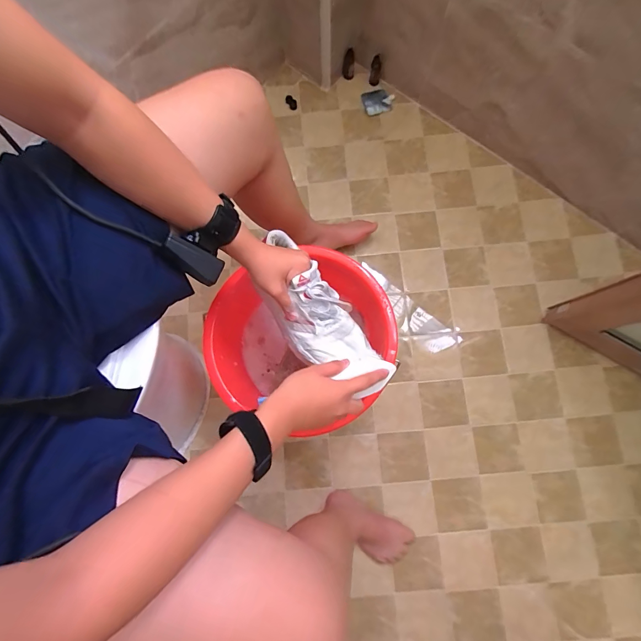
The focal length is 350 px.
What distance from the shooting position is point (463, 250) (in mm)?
868

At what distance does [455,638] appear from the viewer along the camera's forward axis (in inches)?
27.78

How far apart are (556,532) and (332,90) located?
1.198 m

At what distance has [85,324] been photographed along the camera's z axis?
13.85 inches

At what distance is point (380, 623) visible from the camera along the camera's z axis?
729 millimetres

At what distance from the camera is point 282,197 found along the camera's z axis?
62.9 cm

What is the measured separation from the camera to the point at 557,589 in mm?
722

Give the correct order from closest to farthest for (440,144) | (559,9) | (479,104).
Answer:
(559,9) → (479,104) → (440,144)

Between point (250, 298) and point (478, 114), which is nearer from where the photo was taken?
point (250, 298)

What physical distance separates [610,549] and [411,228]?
828 millimetres

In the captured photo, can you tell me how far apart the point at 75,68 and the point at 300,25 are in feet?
2.403

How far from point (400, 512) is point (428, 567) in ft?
0.395

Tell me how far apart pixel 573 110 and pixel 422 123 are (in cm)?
35.1

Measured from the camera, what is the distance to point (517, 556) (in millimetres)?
730

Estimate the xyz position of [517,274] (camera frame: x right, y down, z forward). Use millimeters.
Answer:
(486, -114, 854)

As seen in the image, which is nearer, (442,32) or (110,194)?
(110,194)

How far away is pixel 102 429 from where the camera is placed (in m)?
0.328

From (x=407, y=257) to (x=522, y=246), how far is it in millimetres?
290

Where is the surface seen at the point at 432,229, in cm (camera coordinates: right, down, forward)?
(28.7, -23.2, 88.3)

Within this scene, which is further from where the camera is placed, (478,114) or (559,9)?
(478,114)

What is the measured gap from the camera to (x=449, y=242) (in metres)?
0.872

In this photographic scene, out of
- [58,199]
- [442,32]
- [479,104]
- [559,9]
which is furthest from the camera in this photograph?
[479,104]

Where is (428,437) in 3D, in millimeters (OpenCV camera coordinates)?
(244, 266, 783)
